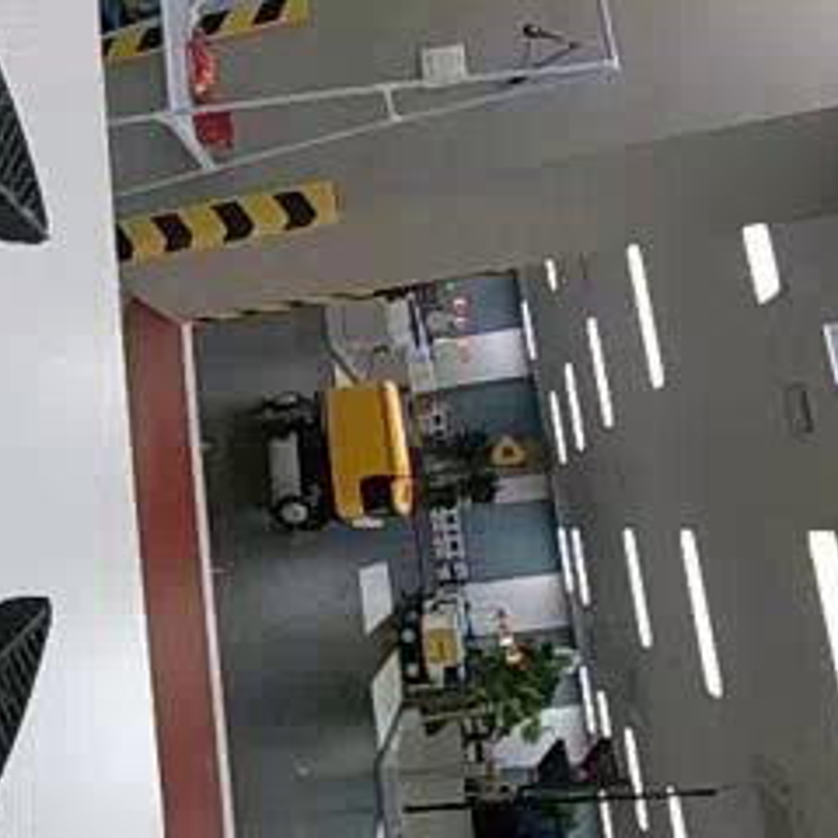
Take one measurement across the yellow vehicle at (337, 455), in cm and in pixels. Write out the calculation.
Actual size ~ 69.1 cm
Endpoints: (329, 392), (346, 516)
Apparent size = sqrt((346 - 329)**2 + (516 - 392)**2) = 125 px
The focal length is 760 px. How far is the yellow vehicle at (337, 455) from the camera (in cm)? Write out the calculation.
Depth = focal length * actual size / apparent size = 760 * 69.1 / 125 = 420.1 cm
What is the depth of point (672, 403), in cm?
591.8
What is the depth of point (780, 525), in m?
4.102
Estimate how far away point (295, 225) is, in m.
2.213
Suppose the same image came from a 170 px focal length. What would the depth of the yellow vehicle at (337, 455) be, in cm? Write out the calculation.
Depth = focal length * actual size / apparent size = 170 * 69.1 / 125 = 94.0 cm
